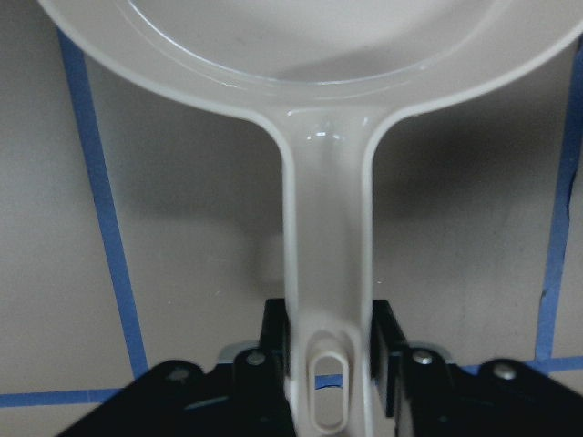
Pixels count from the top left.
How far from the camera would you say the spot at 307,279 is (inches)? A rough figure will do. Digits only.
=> 6
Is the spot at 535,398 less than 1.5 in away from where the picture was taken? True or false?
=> False
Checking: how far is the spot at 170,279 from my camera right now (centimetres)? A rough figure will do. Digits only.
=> 23
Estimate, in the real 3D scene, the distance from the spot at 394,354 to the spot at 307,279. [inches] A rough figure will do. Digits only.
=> 2
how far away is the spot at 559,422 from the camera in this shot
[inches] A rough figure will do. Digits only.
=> 3
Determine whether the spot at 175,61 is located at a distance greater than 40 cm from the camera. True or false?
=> False
